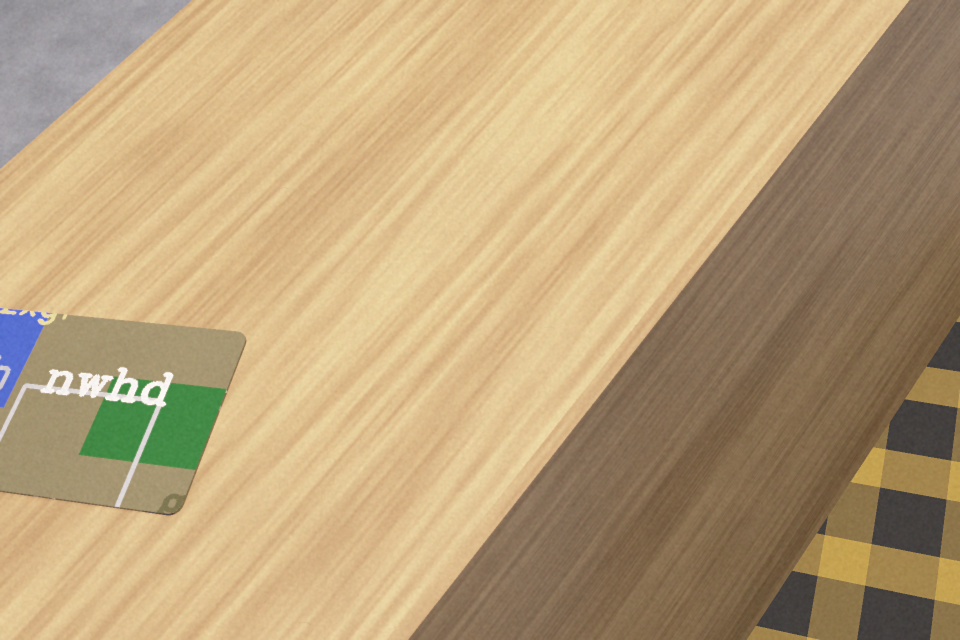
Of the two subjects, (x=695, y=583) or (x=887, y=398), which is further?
(x=887, y=398)

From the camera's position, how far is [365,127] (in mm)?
378

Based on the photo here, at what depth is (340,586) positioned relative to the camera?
29.3 centimetres

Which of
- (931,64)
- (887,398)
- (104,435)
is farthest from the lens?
(887,398)

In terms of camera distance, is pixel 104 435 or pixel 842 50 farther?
pixel 842 50

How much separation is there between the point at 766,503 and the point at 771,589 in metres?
0.10

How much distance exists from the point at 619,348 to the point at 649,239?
35 millimetres

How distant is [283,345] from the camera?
336 mm

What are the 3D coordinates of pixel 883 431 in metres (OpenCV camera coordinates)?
(0.197, 0.055, 0.630)

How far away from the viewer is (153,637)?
294mm

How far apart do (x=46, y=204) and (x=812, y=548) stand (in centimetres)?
38.5

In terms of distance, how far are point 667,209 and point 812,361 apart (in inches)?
5.71

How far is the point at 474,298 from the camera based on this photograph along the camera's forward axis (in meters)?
0.34

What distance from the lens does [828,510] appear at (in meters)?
0.60

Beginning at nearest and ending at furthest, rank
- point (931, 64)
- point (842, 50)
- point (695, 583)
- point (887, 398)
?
point (842, 50) < point (931, 64) < point (695, 583) < point (887, 398)

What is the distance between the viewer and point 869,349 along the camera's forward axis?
20.74 inches

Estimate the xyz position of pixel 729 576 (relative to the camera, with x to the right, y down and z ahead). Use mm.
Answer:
(97, 100, 501)

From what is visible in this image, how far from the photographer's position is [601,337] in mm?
321

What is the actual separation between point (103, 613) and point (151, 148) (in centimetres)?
15.0

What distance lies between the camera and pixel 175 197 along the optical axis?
1.228 ft

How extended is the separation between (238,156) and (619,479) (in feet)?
0.48

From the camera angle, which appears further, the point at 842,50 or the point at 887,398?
the point at 887,398

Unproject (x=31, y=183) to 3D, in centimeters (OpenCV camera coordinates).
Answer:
(-13.5, -4.1, 38.8)
